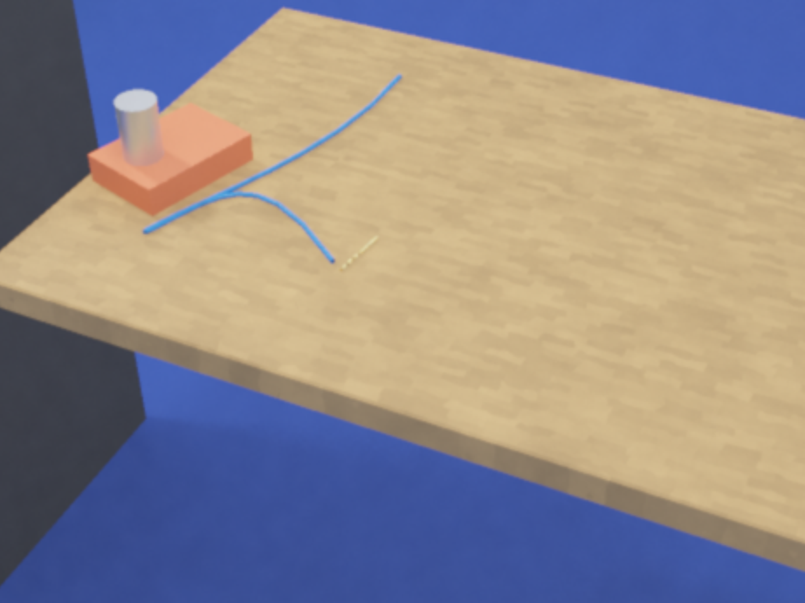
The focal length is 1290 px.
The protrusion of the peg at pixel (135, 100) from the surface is 0.056 m.
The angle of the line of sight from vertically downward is 51°.
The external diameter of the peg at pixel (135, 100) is 0.036 m.
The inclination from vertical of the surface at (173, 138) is 89°.
